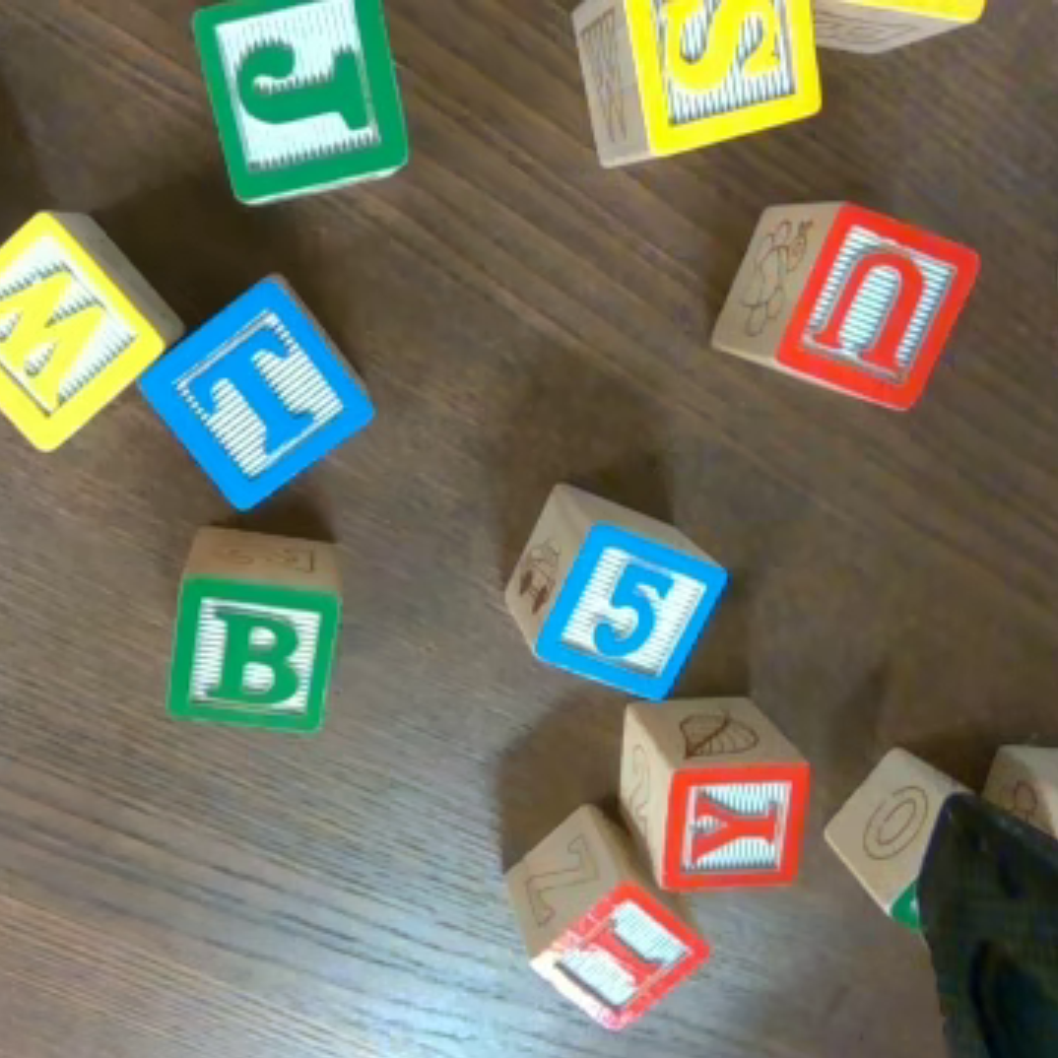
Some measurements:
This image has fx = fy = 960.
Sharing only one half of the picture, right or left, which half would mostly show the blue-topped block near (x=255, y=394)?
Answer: Left
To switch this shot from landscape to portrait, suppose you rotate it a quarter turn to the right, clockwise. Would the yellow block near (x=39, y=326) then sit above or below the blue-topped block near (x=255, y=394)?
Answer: Above
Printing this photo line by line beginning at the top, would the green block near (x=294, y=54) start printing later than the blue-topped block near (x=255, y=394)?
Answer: No
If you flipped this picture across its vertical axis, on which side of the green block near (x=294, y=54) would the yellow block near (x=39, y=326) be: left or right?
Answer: Right
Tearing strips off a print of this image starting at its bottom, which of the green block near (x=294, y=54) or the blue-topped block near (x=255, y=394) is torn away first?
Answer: The blue-topped block
